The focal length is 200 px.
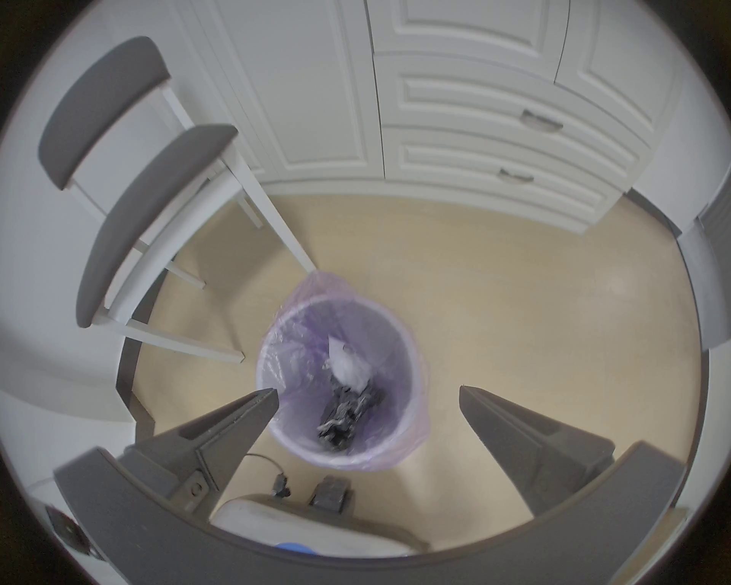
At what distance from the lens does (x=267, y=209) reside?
31.4 cm

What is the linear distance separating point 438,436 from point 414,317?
0.298 m

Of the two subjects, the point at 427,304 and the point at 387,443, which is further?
the point at 427,304

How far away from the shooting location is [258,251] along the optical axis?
657 mm

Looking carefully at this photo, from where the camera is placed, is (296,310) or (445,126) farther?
(445,126)

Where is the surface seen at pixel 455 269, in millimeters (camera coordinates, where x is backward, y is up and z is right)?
(-531, 67, 258)

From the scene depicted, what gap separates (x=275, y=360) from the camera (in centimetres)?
27.8

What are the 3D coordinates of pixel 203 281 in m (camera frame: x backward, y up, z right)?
(-0.634, 0.046, -0.631)

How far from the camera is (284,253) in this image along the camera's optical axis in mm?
635

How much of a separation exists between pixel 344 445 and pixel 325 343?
0.577ft

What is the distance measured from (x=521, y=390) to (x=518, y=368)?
57 mm

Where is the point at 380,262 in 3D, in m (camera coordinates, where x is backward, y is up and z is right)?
(-0.572, 0.089, 0.046)

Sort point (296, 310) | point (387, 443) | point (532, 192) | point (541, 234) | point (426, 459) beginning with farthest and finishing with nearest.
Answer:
point (541, 234) > point (532, 192) > point (426, 459) > point (296, 310) > point (387, 443)

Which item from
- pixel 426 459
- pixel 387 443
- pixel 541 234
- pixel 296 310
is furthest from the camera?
pixel 541 234

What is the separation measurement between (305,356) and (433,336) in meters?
0.313

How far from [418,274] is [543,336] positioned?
40.0 centimetres

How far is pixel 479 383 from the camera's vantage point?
0.413m

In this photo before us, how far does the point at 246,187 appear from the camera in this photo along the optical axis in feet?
0.853

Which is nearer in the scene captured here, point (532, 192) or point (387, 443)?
point (387, 443)

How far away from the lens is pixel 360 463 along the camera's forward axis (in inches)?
7.77

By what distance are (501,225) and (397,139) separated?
0.433 meters

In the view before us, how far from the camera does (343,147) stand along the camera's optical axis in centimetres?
50.9

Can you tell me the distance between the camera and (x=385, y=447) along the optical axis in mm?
200
